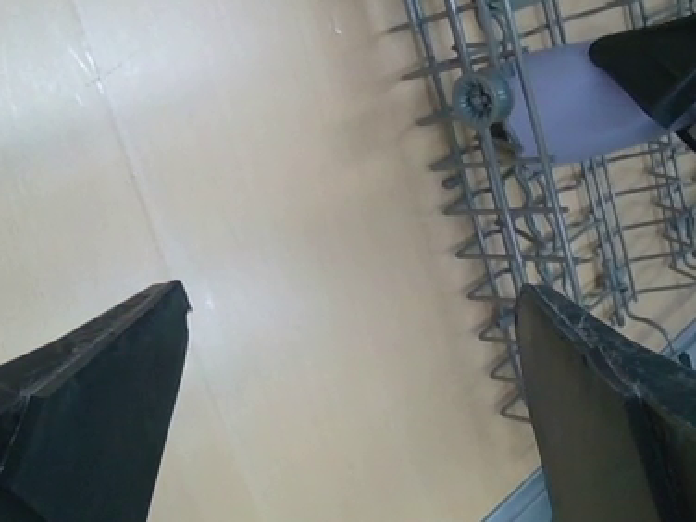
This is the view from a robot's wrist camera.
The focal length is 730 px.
Between point (685, 113) and point (84, 334), which is further from where the shot was taken?
A) point (685, 113)
B) point (84, 334)
Answer:
A
Compute the depth of point (602, 402) in camera coordinates.
A) 57 millimetres
B) 96 millimetres
C) 274 millimetres
D) 162 millimetres
Answer:
B
Tell me if point (419, 60) is beyond 300 millimetres from the camera.
A) No
B) Yes
Answer:
B
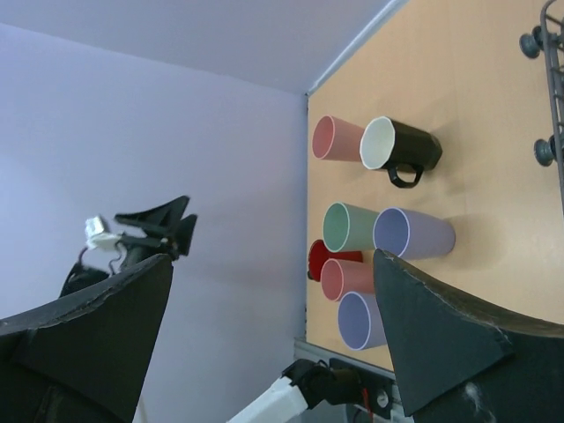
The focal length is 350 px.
Between point (187, 358) and point (380, 376), which is further from where the shot was taken?
A) point (187, 358)
B) point (380, 376)
Answer:
A
Compute the depth of point (241, 16) in camera coordinates.
A) 778 millimetres
B) 392 millimetres
Answer:
A
Tell me if point (385, 241) is beyond 400 millimetres from the camera.
A) Yes
B) No
Answer:
A
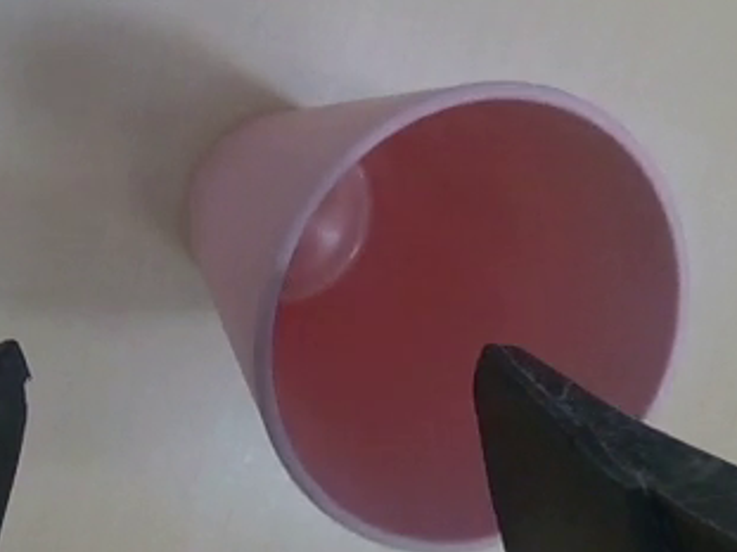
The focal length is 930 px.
Between point (178, 88) and point (719, 164), which is further from where the shot was taken?
A) point (719, 164)
B) point (178, 88)
Answer:
A
Compute the depth of point (302, 529) in camera coordinates.
A) 440 millimetres
B) 883 millimetres
C) 624 millimetres
D) 311 millimetres
Answer:
D
Tell me if point (359, 24) is beyond 200 millimetres from the camera.
A) No
B) Yes
Answer:
B
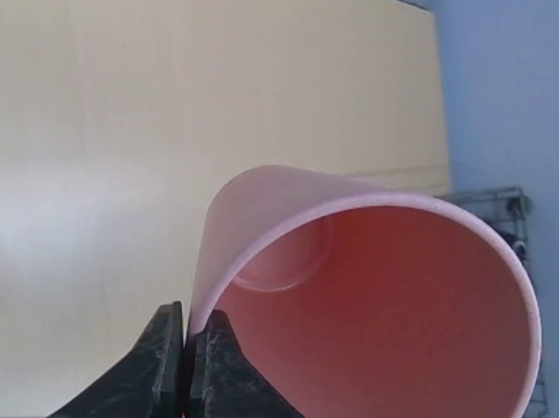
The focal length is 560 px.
Between point (189, 196) and point (492, 62), which is further from where the shot was taken?
A) point (189, 196)
B) point (492, 62)
Answer:
B
Compute the depth of point (510, 307) in camera coordinates.
A) 449 millimetres
B) 800 millimetres
C) 252 millimetres
D) 142 millimetres
Answer:
D
Tell me if point (509, 312) is beyond 80 millimetres from the camera.
A) No
B) Yes
Answer:
B
